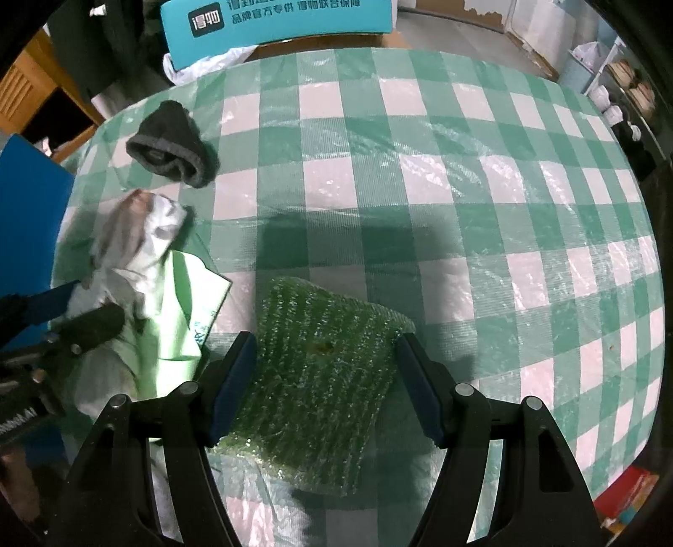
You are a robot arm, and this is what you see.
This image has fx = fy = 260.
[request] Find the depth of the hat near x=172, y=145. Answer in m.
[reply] 0.120 m
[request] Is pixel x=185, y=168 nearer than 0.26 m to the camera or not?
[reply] yes
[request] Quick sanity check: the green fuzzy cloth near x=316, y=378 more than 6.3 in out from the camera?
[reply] no
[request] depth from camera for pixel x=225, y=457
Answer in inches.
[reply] 4.4 in
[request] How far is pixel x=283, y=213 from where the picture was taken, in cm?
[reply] 14.7 cm
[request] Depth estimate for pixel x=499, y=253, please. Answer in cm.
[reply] 13.1 cm
